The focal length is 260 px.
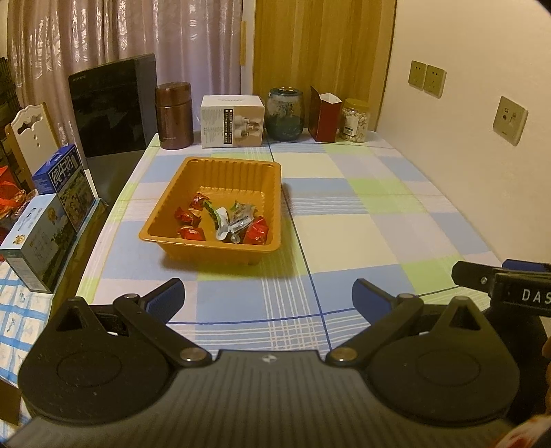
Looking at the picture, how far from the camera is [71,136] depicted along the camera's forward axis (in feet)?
4.85

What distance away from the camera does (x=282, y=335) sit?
1.051 feet

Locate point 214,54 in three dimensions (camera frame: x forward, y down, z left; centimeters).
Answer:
(134.9, -102.4, 33.7)

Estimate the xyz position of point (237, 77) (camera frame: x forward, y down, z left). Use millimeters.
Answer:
(1470, -900, 193)

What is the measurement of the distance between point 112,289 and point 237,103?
0.59 meters

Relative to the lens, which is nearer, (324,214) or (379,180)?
(324,214)

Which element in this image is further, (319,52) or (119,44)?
(119,44)

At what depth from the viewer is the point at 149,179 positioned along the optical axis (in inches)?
23.59

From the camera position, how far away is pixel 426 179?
679mm

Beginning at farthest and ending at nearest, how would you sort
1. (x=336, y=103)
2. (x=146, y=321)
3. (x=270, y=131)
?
(x=270, y=131)
(x=336, y=103)
(x=146, y=321)

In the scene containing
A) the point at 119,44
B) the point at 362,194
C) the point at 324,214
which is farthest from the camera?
the point at 119,44

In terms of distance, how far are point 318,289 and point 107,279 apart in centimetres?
34.7

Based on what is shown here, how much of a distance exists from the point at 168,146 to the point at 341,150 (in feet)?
1.77

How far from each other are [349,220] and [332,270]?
0.15 m

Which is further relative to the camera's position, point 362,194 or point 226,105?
point 226,105

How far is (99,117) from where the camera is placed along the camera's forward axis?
0.80 meters

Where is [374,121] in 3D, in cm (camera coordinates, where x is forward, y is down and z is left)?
(93.2, -39.2, -43.4)

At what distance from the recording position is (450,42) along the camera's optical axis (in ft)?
1.48

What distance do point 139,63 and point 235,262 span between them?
847mm

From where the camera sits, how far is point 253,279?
0.39 m

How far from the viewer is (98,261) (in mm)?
387

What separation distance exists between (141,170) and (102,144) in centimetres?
46.1

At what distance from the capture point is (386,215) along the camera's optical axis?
1.745 feet
